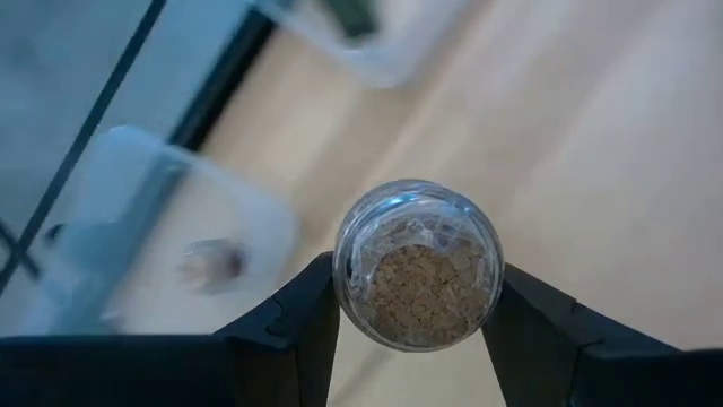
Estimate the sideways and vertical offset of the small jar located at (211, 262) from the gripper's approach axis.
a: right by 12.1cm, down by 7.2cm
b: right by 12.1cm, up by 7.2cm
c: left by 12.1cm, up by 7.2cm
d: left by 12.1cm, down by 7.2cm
d
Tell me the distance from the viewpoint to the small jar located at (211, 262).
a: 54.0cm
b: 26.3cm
b
